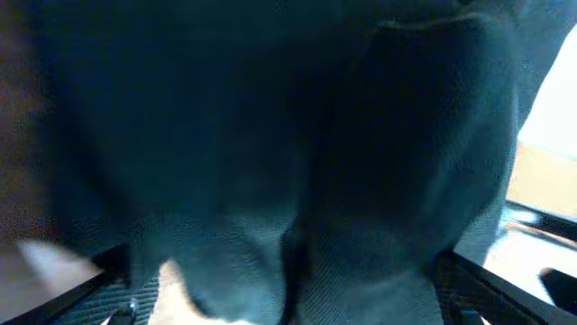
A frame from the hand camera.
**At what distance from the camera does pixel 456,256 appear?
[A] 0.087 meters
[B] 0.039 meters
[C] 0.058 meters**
[A]

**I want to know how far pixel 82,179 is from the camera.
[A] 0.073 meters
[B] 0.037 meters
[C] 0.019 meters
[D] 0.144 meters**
[A]

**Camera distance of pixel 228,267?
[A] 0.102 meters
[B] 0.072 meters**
[A]

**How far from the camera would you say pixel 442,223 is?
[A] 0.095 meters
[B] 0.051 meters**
[A]

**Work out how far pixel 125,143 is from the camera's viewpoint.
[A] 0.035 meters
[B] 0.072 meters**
[B]

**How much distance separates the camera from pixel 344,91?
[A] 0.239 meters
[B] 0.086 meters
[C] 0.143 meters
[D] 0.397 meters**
[B]

